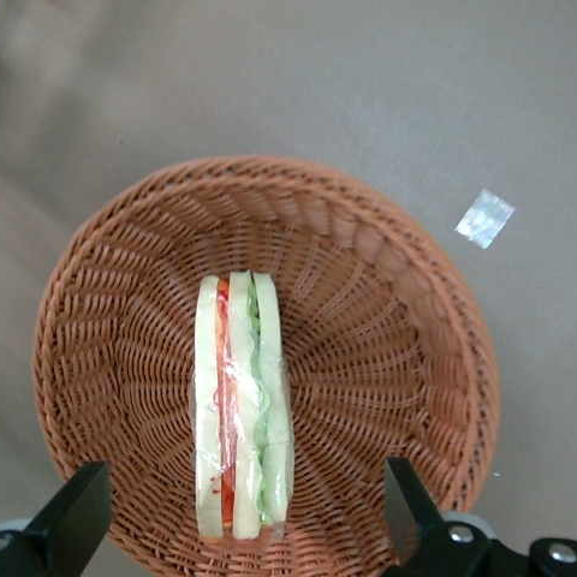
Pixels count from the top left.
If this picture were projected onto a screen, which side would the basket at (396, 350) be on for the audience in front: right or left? right
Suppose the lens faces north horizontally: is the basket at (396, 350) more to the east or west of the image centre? east
